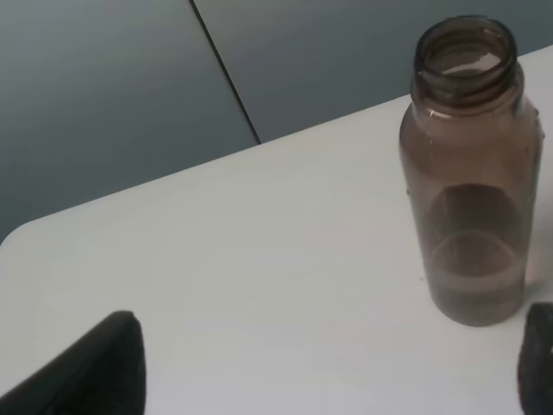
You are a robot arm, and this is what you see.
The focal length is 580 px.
The bottle — how wide is it in reality?

Roughly 0.066 metres.

From this vantage point, how far off is the bottle?

Roughly 0.271 metres.

